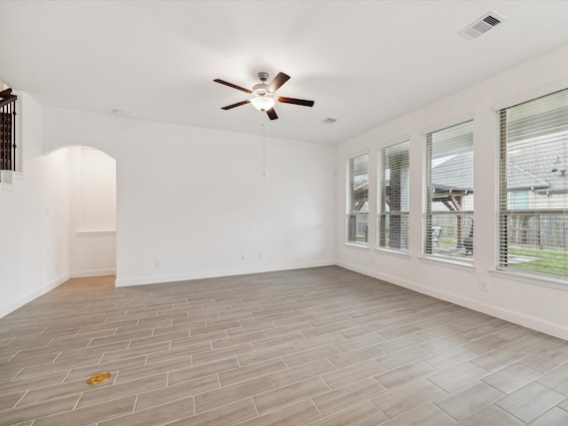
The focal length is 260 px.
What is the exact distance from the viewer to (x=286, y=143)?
20.1ft

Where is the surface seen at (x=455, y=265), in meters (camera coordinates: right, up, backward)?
(2.48, -0.76, -3.62)

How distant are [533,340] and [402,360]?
153 cm

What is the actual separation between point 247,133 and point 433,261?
439 cm

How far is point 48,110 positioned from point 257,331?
501 centimetres

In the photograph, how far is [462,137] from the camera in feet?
12.0

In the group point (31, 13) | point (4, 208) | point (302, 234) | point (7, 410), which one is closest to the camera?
point (7, 410)

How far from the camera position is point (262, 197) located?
5.88m

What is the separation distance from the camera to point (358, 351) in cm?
241

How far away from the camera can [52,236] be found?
186 inches

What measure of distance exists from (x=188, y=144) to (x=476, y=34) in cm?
476

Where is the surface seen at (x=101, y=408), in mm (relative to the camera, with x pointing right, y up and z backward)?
(-1210, -1301, -1768)

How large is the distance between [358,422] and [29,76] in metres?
5.19

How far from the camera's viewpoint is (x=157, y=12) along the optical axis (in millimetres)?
2313

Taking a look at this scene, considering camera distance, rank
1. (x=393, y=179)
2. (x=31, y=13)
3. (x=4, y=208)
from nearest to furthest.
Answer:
(x=31, y=13), (x=4, y=208), (x=393, y=179)

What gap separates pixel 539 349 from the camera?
93.3 inches

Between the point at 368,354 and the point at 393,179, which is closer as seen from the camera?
the point at 368,354

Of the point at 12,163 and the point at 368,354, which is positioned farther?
the point at 12,163

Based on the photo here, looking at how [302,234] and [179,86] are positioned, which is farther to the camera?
[302,234]

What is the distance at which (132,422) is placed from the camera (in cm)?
163

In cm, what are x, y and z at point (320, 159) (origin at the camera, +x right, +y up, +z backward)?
(95, 136, -650)

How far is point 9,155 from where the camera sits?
12.7 ft

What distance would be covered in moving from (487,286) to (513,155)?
1684 millimetres
